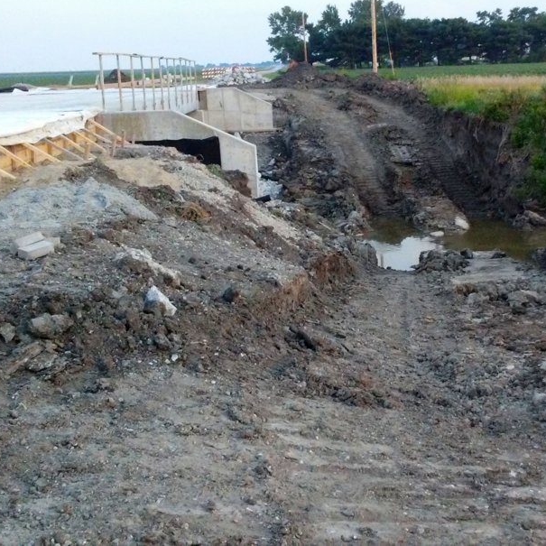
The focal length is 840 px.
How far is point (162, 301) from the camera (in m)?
7.008
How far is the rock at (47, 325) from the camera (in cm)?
627.3
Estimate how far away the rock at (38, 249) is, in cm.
747.7
